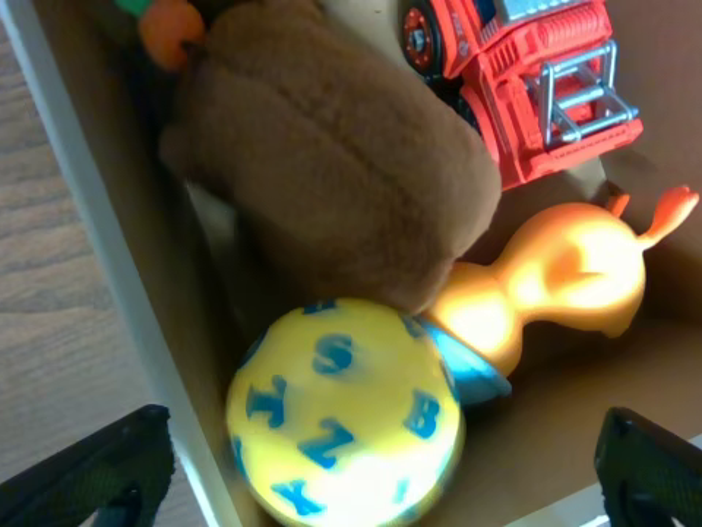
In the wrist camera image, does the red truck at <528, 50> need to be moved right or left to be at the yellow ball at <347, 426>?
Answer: left
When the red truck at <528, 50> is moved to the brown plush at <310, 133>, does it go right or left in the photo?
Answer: left
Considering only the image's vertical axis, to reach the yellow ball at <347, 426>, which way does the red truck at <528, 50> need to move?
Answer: down
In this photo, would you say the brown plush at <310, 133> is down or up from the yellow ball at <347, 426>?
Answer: up
